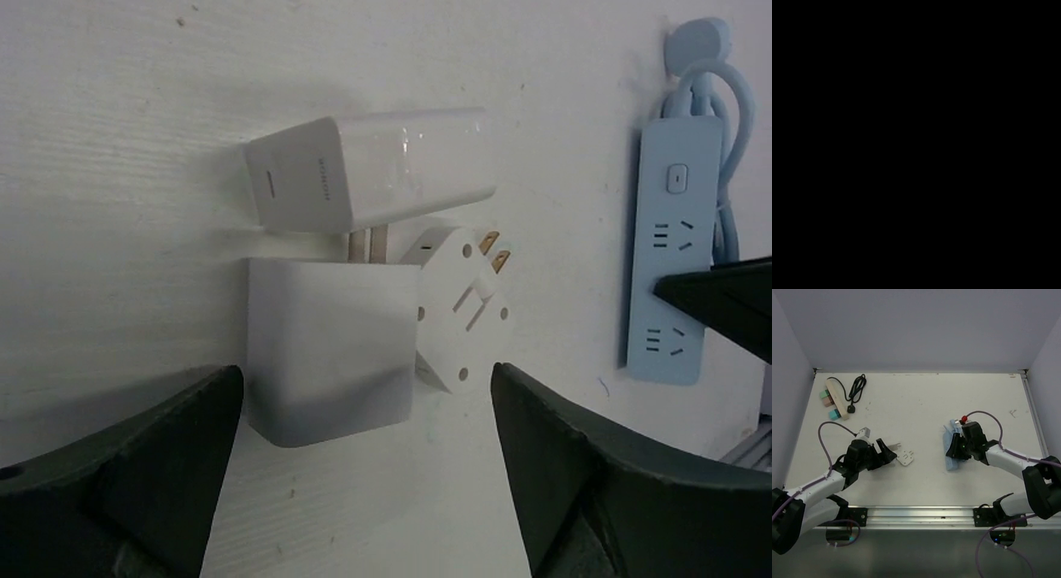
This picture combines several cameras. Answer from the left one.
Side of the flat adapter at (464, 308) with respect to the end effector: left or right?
Right

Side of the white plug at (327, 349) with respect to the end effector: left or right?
Left

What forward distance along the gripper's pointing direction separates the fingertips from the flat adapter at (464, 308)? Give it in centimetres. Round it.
Around 5 cm

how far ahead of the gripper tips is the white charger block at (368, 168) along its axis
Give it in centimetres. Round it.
Around 2 cm

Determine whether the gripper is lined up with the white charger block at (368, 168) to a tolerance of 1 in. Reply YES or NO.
NO

